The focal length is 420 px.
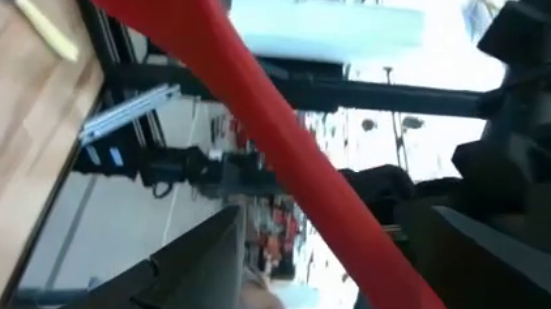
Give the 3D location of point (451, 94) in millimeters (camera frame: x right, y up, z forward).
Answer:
(258, 88, 604)

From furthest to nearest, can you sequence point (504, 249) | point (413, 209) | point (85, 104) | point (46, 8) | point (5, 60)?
1. point (85, 104)
2. point (46, 8)
3. point (5, 60)
4. point (413, 209)
5. point (504, 249)

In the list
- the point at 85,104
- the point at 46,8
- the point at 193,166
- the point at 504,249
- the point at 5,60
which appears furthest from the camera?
the point at 193,166

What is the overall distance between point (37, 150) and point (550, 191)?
481mm

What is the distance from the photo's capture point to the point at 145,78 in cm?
61.5

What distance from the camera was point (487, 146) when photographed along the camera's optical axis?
171mm

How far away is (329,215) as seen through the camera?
104 mm

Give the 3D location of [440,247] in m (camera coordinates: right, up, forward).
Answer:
(0.039, -0.022, 0.098)

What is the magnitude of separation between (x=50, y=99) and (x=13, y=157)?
0.278ft

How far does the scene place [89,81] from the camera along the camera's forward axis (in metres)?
0.570

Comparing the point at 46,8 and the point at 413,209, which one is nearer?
the point at 413,209

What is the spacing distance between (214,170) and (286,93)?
25.2 cm

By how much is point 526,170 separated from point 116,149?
67.4 centimetres

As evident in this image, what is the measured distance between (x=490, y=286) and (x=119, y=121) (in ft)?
1.878

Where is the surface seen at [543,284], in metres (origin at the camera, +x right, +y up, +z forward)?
(0.042, -0.021, 0.064)

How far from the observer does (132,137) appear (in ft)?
2.329

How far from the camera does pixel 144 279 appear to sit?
68 mm

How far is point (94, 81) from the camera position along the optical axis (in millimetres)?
583

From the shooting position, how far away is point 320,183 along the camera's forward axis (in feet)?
0.336

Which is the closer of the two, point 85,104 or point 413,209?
point 413,209

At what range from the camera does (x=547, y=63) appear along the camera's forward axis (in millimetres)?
190

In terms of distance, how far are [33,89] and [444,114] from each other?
0.527m

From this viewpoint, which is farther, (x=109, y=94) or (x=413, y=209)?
(x=109, y=94)
